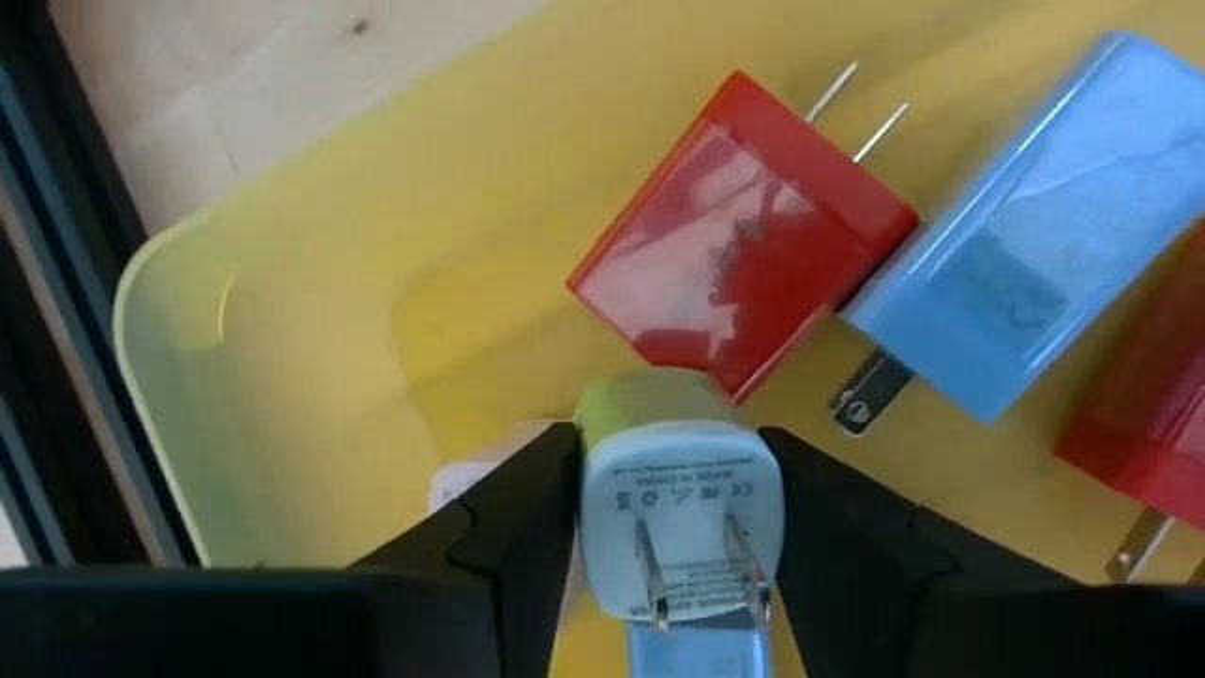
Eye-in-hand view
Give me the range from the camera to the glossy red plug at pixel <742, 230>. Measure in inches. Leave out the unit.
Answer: 4.6
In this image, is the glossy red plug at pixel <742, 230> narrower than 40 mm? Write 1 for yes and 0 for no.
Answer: 0
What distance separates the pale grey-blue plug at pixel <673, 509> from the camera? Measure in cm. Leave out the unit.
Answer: 8.7
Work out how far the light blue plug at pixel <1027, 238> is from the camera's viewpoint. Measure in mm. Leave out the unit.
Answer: 90
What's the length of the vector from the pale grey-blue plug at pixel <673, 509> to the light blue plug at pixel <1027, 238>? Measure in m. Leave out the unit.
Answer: 0.067
